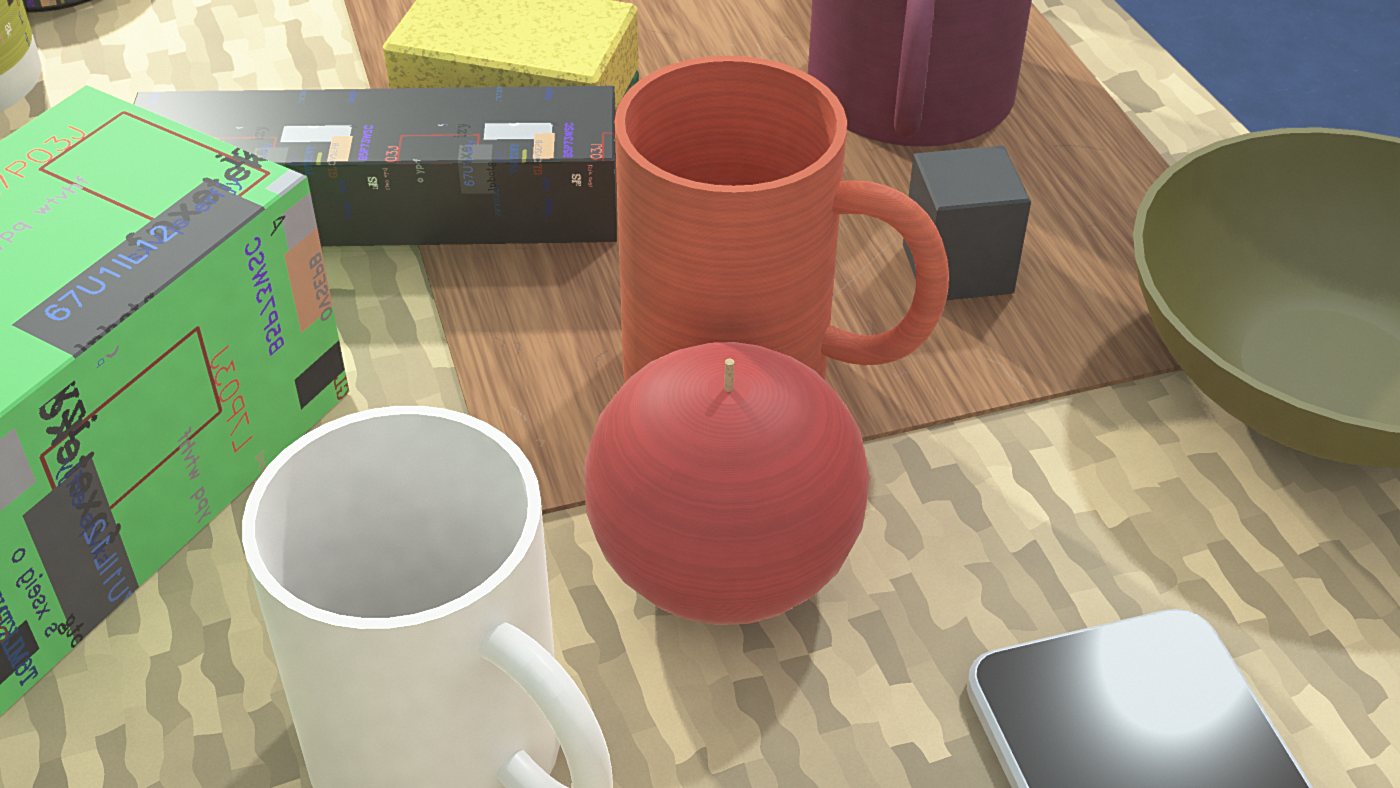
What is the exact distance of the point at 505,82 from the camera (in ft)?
2.097

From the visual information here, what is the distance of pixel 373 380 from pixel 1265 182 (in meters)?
0.320

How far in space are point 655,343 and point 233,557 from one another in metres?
0.146

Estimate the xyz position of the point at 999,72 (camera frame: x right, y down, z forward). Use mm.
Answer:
(117, -125, 649)

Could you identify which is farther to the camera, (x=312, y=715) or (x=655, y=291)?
(x=655, y=291)

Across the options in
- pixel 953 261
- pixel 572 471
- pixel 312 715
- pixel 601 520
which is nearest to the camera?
pixel 312 715

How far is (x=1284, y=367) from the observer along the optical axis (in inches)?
22.28

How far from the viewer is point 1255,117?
2017 mm

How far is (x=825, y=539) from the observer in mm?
456

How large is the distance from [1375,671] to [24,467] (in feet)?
1.255

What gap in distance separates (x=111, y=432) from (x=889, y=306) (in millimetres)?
268

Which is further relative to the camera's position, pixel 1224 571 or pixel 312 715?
pixel 1224 571

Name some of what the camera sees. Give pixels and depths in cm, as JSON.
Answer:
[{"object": "block", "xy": [973, 216], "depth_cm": 56.8}]

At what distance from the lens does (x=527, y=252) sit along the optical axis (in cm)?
61.2

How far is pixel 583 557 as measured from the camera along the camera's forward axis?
1.682 feet

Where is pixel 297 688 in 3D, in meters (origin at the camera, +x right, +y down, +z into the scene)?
(-0.098, 0.072, 0.406)

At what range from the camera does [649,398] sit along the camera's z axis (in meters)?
0.461

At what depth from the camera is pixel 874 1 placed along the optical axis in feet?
2.040
